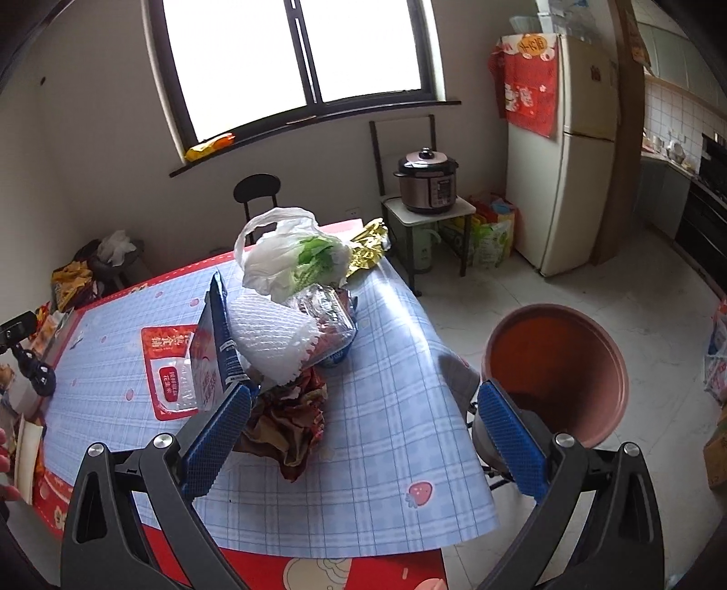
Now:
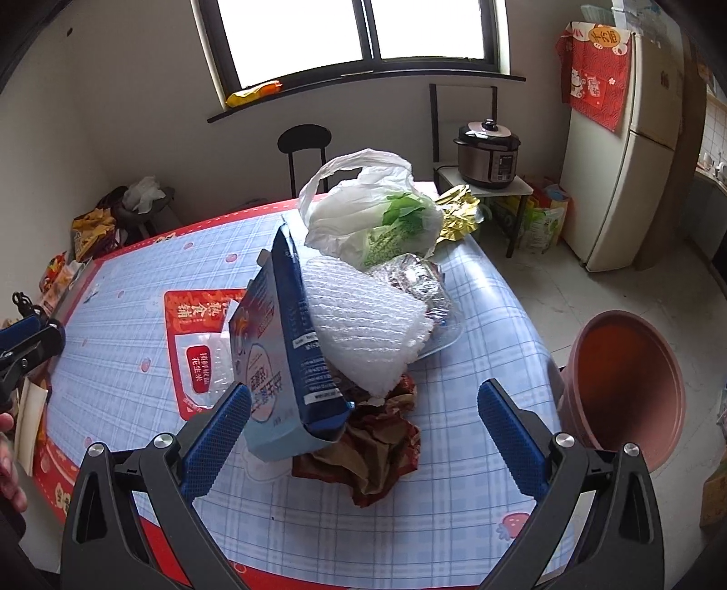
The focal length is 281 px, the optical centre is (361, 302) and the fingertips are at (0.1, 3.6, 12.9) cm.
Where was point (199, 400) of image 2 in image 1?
[170, 406]
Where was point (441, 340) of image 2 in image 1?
[336, 345]
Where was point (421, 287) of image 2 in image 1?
[319, 307]
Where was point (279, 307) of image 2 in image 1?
[213, 330]
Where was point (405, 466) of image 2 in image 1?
[314, 442]
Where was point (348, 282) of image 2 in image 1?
[258, 308]
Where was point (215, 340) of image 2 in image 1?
[180, 364]
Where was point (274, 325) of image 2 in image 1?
[211, 343]
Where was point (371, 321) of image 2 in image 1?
[270, 331]
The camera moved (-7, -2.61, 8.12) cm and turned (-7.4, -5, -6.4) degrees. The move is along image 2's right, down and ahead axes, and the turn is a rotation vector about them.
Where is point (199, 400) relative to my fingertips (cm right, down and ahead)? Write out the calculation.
Match in image 1: (170, 406)
Lens distortion: too large to triangulate
Depth by eye ≈ 21.9 cm
Right of the camera ≈ -15.3 cm
Down from the camera ≈ 9.3 cm
From the fingertips = (right, down, depth) − fingertips = (-15.3, 9.3, 21.9) − (0.1, 3.6, 12.9) = (-15.4, 5.7, 9.0) cm
Would the fingertips close on that exact spot? no
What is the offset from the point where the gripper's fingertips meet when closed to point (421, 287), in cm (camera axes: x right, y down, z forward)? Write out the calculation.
Match in image 1: (319, 307)
Lens distortion: small
Corrected for the turn = (319, 307) rotated by (7.4, 5, 6.4) degrees = (345, 267)
Parallax in x = 345 − 421 = -76 px
Pixels from centre = 345 − 361 = -16 px
Depth = (focal length × move right − pixels from centre × move ahead) / parallax = (281 × (-7) − (-16) × 8.12) / (-76) = (-1967 − (-129.92)) / (-76) = -1837.08 / (-76) = 24.2 cm
Right of the camera = (x − centre x) × depth / focal length = (421 − 361) × 24.2 / 281 = 5.2 cm
Down from the camera = (y − centre y) × depth / focal length = (287 − 302) × 24.2 / 281 = -1.3 cm
From the fingertips = (right, down, depth) − fingertips = (5.2, -1.3, 24.2) − (0.1, 3.6, 12.9) = (5.1, -4.9, 11.3) cm
Would the fingertips close on that exact spot? no
